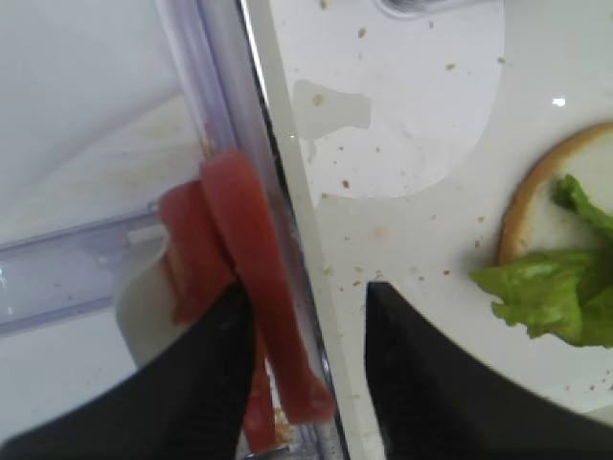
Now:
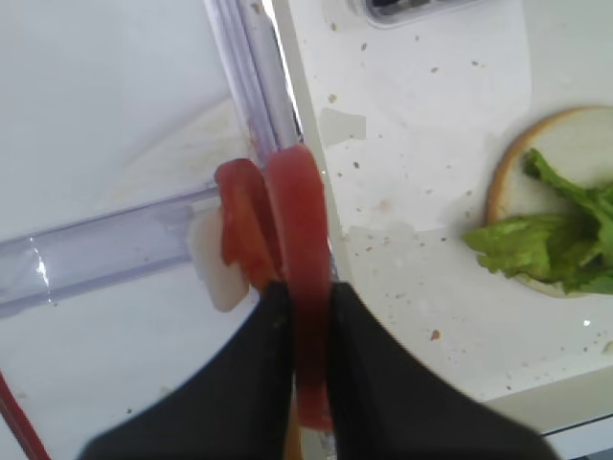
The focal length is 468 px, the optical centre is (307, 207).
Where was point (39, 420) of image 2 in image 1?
out of view
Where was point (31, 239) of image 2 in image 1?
out of view
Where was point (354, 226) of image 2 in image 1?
[340, 256]
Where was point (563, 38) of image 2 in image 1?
[612, 34]
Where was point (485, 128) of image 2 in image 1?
[507, 143]
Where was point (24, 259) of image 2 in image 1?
out of view
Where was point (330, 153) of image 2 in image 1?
[312, 168]
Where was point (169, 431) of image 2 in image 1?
on the gripper
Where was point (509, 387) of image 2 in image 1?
hidden
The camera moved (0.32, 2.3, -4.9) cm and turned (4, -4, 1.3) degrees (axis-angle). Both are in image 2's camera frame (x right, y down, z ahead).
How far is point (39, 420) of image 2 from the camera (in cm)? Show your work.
Same point in image 1: out of view, so can't triangulate
Depth ≈ 25.4 cm
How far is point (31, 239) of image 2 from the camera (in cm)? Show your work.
Same point in image 1: out of view, so can't triangulate
Depth ≈ 22.0 cm
